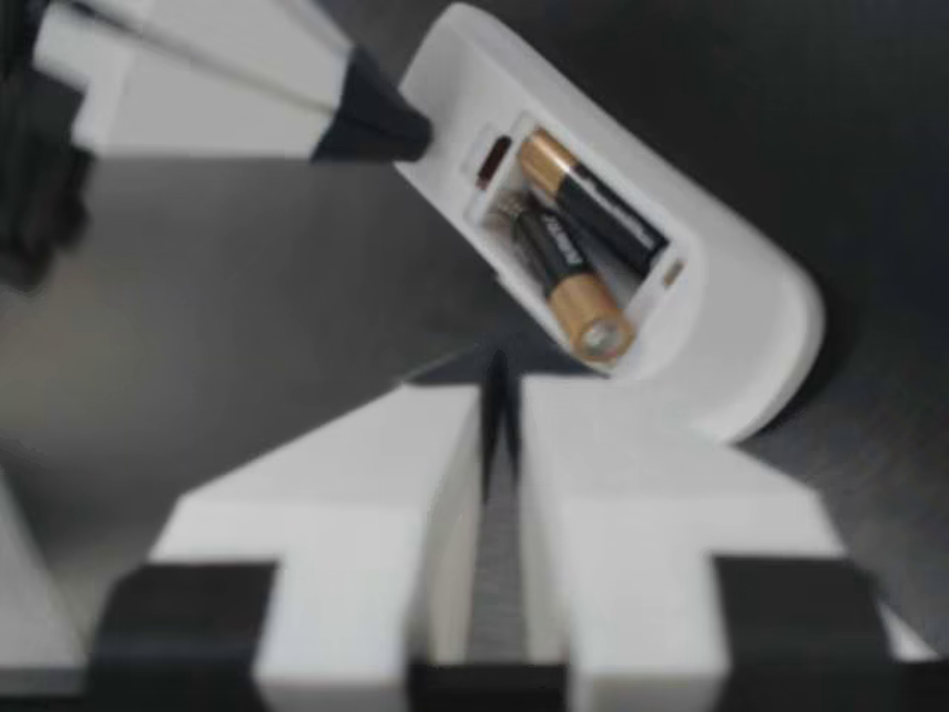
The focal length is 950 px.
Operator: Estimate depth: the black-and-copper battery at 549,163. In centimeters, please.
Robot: 22.8 cm
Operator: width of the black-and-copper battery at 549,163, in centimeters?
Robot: 1.0 cm
